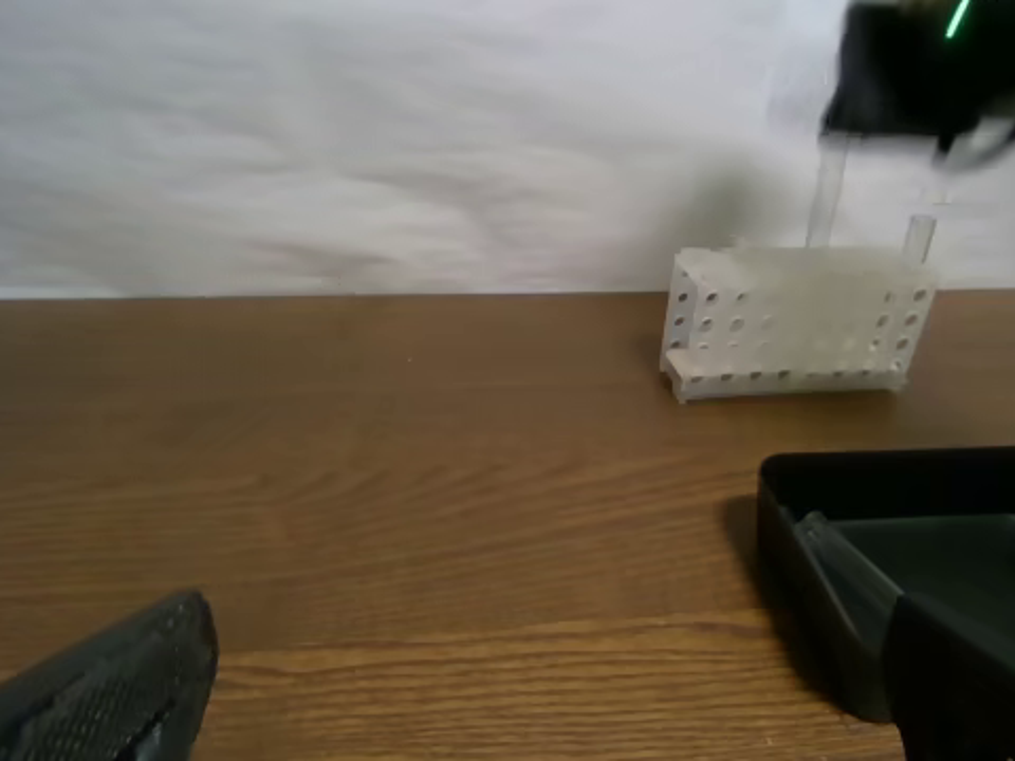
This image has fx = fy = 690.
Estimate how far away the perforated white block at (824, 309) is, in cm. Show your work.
Physical size ≈ 19.0 cm
Endpoints: (666, 319), (932, 303)
Size in the image = √((932 - 666)² + (319 - 303)²) = 266 px
Distance = focal length × physical size / size in the image = 690 × 19.0 / 266 = 49.3 cm
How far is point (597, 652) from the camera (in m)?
0.300
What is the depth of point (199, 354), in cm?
51.3
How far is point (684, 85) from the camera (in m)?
0.564
